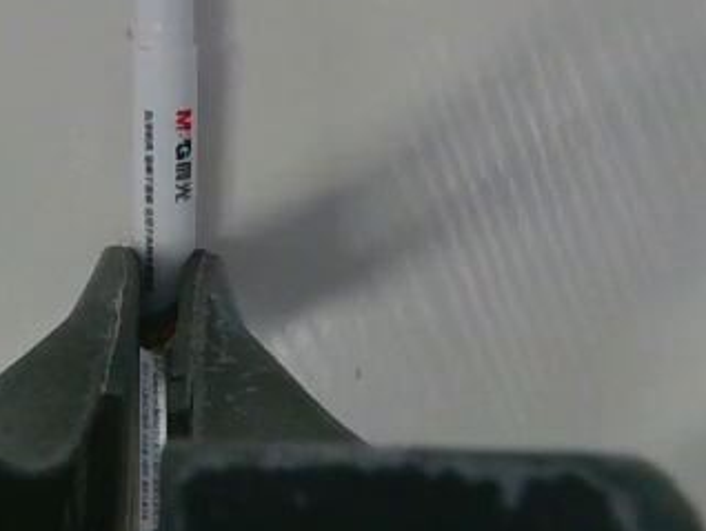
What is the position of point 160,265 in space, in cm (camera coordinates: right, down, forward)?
(-3.1, 0.0, 14.0)

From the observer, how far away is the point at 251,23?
5.47 inches

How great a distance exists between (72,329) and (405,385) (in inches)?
3.29

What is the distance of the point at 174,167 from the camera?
5.35 inches

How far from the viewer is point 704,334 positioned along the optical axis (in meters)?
0.178

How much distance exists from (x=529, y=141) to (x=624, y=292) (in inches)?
1.42

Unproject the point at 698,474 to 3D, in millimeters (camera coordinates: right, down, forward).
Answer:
(68, 41, 192)

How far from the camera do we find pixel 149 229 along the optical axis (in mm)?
139

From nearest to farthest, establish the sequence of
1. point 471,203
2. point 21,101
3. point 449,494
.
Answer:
point 449,494, point 21,101, point 471,203

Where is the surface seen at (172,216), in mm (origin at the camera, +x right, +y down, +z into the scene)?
(-29, -8, 138)

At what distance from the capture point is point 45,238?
0.486 ft

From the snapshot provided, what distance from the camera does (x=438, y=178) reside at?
156 mm

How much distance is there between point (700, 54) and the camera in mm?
155

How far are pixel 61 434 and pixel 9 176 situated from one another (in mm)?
82

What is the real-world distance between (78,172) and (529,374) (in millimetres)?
93

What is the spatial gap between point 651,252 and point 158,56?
0.097 m

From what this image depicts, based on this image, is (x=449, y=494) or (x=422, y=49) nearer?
(x=449, y=494)

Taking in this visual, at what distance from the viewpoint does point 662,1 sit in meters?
0.150

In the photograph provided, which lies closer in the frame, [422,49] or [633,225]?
[422,49]

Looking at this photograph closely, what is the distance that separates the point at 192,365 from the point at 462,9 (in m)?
0.081

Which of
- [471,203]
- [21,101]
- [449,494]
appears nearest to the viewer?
[449,494]

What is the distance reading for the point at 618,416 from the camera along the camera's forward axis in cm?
18.3

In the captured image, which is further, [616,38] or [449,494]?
[616,38]
